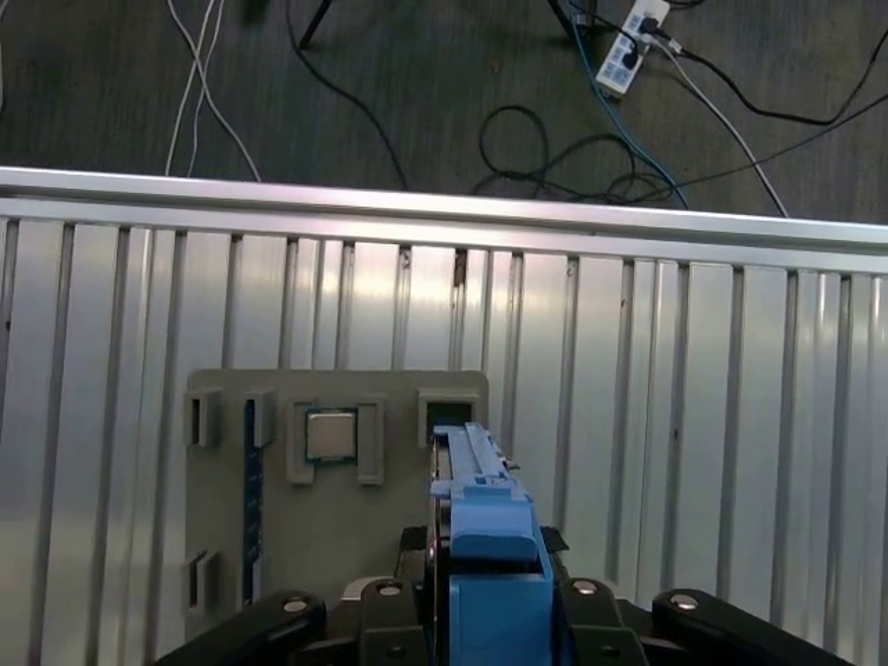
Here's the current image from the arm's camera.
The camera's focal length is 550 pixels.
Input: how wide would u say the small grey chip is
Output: 3.3 centimetres.
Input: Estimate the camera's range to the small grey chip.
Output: 36.8 centimetres.
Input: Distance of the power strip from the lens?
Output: 121.5 centimetres.
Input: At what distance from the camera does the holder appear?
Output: 37.4 centimetres.
